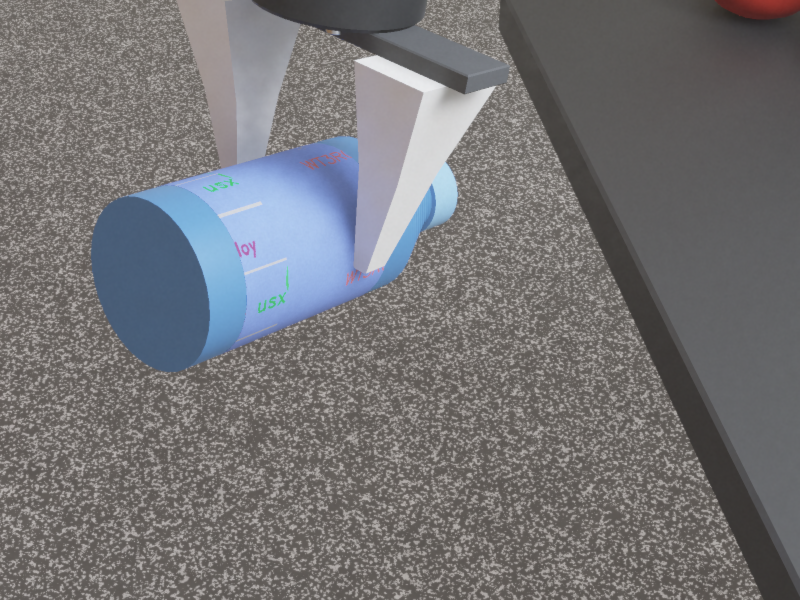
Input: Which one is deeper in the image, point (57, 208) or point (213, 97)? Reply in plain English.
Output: Point (57, 208) is further.
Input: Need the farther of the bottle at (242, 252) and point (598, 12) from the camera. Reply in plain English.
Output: Point (598, 12), it's more distant.
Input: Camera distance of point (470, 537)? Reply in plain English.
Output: I'd estimate 1.71 m.
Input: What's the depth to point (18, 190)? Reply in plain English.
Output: Estimated at 2.37 m.
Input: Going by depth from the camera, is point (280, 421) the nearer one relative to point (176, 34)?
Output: yes
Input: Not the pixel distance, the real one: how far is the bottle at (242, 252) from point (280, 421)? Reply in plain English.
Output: Just about 1.51 m.
